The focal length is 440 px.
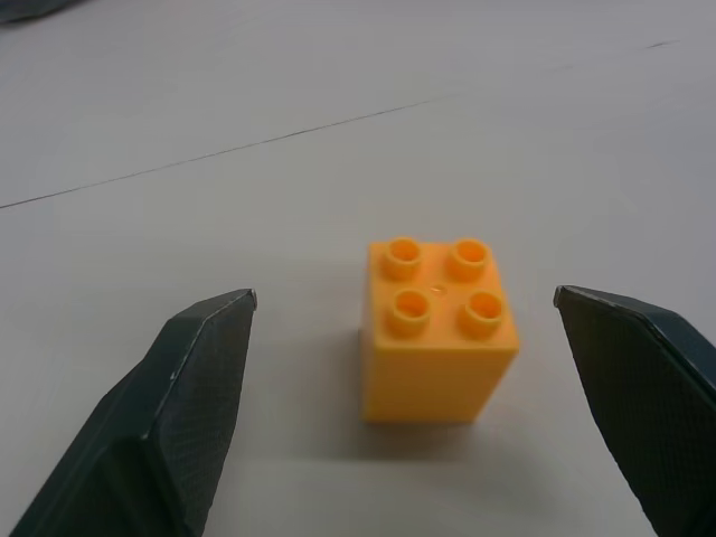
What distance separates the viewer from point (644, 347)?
6.9 centimetres

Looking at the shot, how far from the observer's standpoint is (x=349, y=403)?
0.364 ft

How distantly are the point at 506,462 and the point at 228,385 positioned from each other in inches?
2.59

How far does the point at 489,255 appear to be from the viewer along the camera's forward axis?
0.328 feet

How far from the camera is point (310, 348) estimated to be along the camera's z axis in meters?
0.116

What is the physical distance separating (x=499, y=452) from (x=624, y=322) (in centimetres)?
4.6

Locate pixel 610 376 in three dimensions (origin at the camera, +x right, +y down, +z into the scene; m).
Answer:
(0.045, 0.019, 0.079)

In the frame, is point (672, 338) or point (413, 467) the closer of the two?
point (672, 338)

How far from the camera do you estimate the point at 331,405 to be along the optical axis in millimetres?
109

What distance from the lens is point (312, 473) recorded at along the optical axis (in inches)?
3.77

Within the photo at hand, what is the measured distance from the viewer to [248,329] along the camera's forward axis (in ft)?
0.316

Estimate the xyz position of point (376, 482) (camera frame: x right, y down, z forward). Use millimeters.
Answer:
(4, 47, 98)

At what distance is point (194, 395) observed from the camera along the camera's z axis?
0.216 ft

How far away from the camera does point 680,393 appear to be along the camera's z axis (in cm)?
6.2

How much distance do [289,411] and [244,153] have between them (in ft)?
0.408

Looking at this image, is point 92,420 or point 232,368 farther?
point 232,368

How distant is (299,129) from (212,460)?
0.547 ft

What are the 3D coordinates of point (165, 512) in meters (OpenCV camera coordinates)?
(-0.027, 0.034, 0.061)

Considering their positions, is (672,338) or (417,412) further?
(417,412)
